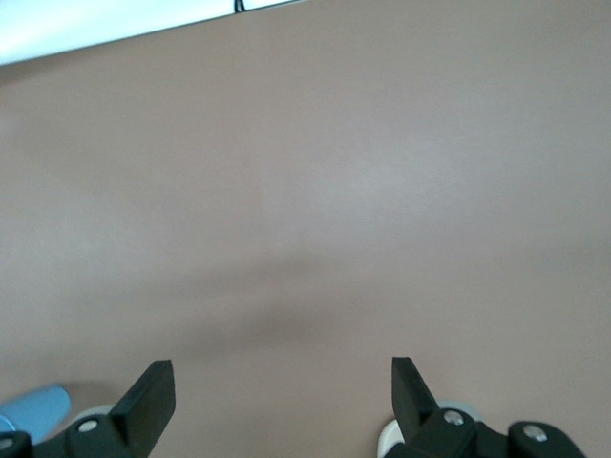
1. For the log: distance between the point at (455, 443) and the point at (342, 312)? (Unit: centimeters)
44.7 cm
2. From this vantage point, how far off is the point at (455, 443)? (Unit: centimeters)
9.4 cm
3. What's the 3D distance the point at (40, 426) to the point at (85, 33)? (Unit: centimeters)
57.0 cm
